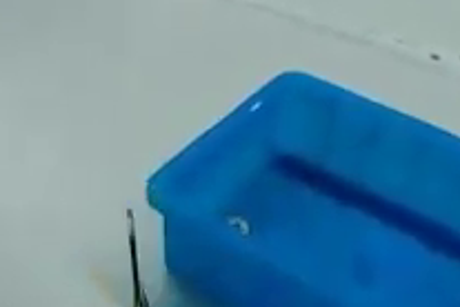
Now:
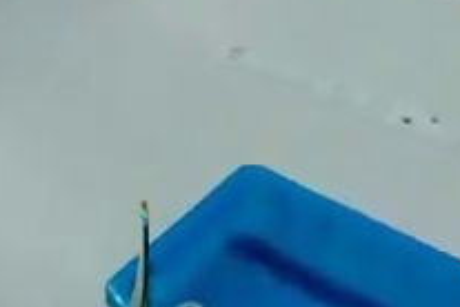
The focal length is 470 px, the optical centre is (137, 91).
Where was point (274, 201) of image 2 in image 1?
[317, 111]
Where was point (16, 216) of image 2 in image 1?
[33, 144]
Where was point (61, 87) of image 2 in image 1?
[77, 27]
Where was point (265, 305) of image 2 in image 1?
[312, 226]
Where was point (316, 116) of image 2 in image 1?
[343, 51]
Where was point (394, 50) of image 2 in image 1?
out of view
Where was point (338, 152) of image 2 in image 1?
[369, 83]
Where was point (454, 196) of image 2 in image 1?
out of view
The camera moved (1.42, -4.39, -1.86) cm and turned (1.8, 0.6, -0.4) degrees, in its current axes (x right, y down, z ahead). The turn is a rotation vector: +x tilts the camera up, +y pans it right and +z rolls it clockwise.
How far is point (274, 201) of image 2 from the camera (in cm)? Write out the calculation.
In image 1: (317, 111)
Lens distortion: too large to triangulate
Depth ≈ 25.6 cm
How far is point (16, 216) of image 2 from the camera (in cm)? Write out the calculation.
In image 1: (33, 144)
Lens distortion: too large to triangulate
Depth ≈ 30.7 cm
